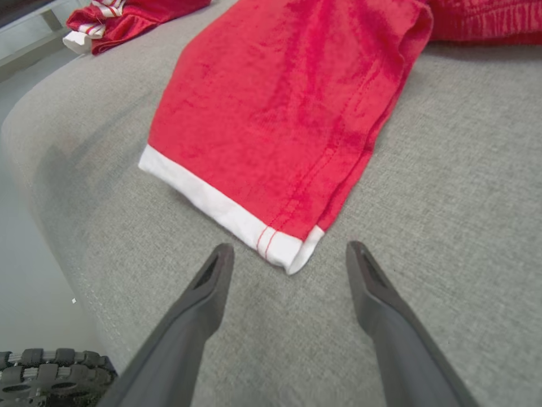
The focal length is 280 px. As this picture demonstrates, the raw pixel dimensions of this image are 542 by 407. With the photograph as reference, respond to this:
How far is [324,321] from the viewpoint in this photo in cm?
10.3

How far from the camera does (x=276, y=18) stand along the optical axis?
16.0 cm

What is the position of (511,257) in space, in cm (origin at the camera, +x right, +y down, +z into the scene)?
(8.9, 2.0, 9.6)

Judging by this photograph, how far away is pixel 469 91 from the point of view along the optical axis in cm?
16.5

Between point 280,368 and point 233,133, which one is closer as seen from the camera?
point 280,368

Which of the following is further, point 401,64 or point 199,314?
point 401,64

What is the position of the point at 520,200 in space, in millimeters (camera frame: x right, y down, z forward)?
(104, -2, 109)

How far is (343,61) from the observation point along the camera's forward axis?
0.154m

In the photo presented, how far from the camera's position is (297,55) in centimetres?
15.5

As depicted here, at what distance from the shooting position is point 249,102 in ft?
0.496

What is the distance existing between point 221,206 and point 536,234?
0.132m

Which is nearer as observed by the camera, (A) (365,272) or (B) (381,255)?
(A) (365,272)

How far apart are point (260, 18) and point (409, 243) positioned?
14.3 centimetres

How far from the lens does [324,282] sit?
0.112 metres

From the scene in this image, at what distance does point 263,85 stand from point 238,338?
12.5cm

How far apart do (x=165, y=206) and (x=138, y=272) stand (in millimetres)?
43

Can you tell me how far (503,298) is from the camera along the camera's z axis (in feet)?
0.289

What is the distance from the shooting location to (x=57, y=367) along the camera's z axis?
31.1cm

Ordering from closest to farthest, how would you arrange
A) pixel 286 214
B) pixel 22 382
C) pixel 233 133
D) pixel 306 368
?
pixel 306 368 < pixel 286 214 < pixel 233 133 < pixel 22 382

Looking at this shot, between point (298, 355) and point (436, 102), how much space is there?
161mm

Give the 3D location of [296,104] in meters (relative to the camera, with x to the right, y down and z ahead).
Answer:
(0.014, -0.052, 0.151)

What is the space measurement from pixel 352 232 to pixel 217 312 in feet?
0.228

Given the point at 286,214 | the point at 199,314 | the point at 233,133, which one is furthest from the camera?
the point at 233,133
